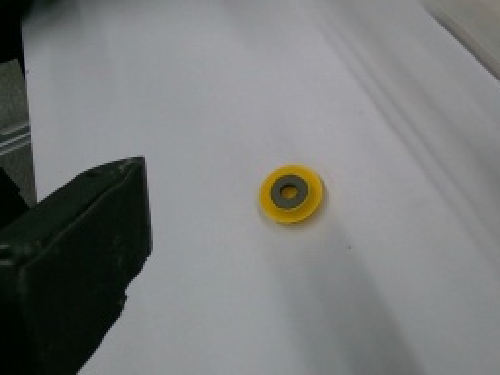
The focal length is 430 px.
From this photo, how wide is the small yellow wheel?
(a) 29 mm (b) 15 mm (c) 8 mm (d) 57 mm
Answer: (a) 29 mm
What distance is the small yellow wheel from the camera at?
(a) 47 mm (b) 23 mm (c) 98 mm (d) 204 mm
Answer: (d) 204 mm
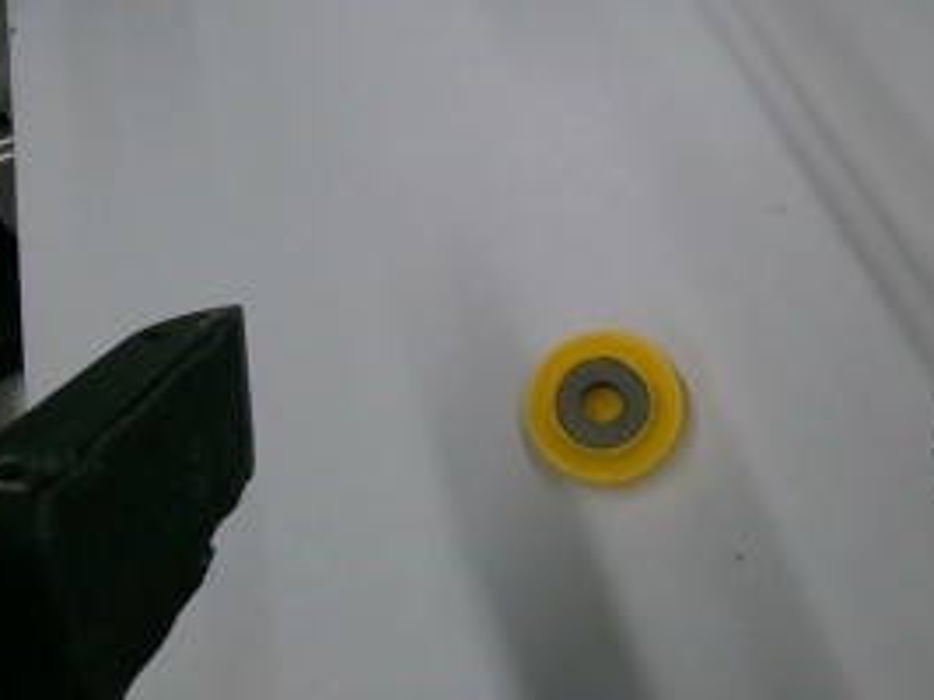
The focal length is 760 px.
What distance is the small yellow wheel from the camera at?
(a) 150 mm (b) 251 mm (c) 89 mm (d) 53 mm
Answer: (a) 150 mm
